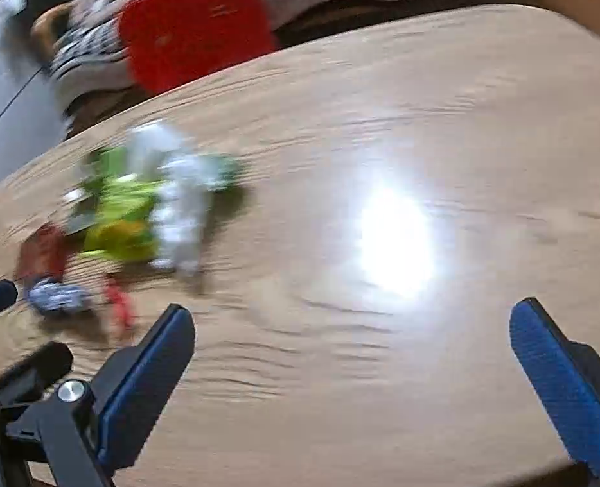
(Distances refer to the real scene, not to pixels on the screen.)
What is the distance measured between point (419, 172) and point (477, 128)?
7.3 cm

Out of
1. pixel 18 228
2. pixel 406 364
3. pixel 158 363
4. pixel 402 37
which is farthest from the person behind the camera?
pixel 18 228

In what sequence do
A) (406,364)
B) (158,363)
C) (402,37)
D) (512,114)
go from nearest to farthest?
(158,363)
(406,364)
(512,114)
(402,37)

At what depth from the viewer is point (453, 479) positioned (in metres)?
0.170

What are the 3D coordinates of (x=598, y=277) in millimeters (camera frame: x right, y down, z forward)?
(186, 28, 197)

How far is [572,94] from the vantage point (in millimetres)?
287

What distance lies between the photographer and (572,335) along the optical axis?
0.186 m

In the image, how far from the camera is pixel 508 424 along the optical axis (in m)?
0.176

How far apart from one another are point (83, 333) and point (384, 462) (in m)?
0.281

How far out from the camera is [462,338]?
0.214m

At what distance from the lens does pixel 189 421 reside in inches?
9.55

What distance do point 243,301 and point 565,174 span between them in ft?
0.860

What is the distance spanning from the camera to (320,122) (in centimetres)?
38.1

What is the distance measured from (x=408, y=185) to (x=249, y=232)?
0.134 m

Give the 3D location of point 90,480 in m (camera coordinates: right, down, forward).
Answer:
(-0.037, 0.041, 0.052)

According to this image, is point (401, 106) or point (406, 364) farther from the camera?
point (401, 106)

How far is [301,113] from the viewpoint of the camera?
399 mm

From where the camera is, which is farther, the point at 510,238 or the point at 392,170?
the point at 392,170

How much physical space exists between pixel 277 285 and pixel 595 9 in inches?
67.45

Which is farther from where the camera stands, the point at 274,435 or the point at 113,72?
the point at 113,72

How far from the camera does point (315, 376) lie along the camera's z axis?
23.4 centimetres

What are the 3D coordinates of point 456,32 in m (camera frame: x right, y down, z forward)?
(0.189, -0.260, 0.408)

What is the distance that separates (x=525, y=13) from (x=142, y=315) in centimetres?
56.8
